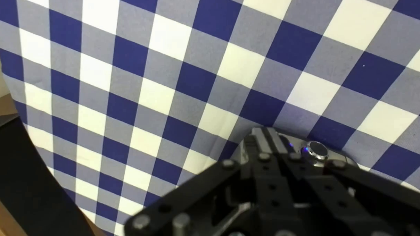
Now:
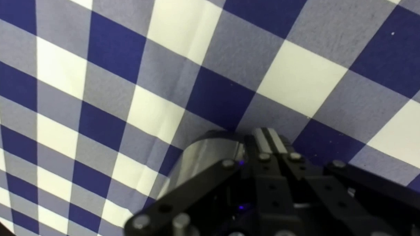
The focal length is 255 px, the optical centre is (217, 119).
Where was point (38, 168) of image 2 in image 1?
[126, 166]
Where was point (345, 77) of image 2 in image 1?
[339, 90]
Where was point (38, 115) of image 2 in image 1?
[134, 127]
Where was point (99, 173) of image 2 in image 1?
[173, 166]
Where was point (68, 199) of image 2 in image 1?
[146, 189]
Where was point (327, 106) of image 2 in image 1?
[330, 107]
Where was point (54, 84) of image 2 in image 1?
[149, 106]
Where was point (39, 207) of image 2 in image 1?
[121, 198]
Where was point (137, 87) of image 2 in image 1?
[207, 104]
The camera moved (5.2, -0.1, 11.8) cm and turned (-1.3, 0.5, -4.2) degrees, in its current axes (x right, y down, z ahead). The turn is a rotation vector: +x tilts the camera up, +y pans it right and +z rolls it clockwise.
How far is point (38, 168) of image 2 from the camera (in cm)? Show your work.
Match in image 1: (126, 166)
Lens distortion: small
Without the rotation = (126, 166) rotated by (1.3, -0.5, 4.2) degrees = (121, 153)
Disparity in x = 121 - 38 = 83 px
Pixels from centre = 121 - 217 = -96 px
Depth = (focal length * move right - pixels from centre * move ahead) / disparity = (255 * 5.2 - (-96) * 11.8) / 83 = (1326 - (-1132.8)) / 83 = 2458.8 / 83 = 29.6 cm
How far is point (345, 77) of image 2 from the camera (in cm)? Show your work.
Match in image 1: (339, 90)
Lens distortion: small
Without the rotation = (339, 90) rotated by (1.3, -0.5, 4.2) degrees = (339, 93)
Disparity in y = 93 - 77 = 16 px
Pixels from centre = 93 - 119 = -26 px
Depth = (focal length * move down - pixels from centre * move ahead) / disparity = (255 * (-0.1) - (-26) * 11.8) / 16 = (-25.5 - (-306.8)) / 16 = 281.3 / 16 = 17.6 cm
